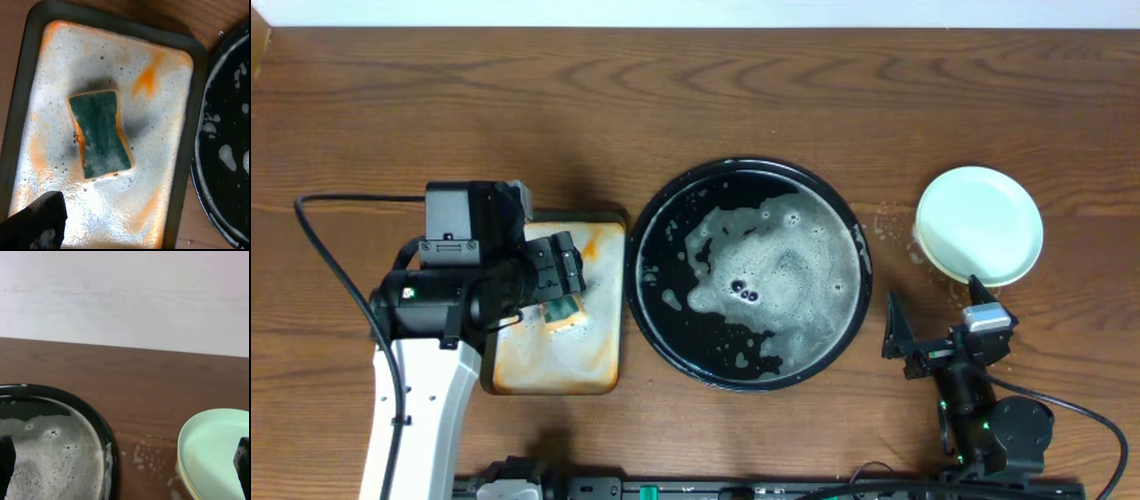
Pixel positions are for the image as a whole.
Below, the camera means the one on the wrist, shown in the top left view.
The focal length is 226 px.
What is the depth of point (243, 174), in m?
0.30
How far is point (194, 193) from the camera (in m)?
0.29
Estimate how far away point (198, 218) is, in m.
0.30
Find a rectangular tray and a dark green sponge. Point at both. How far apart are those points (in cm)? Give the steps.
Rectangular tray: at (10, 131), depth ≈ 23.7 cm
Dark green sponge: at (100, 135), depth ≈ 23.5 cm
Difference in the image plane ≈ 9.6 cm
Depth difference = 23.7 − 23.5 = 0.2 cm
Distance = √(difference in the image plane² + depth difference²) = √(9.6² + 0.2²) = 9.6 cm
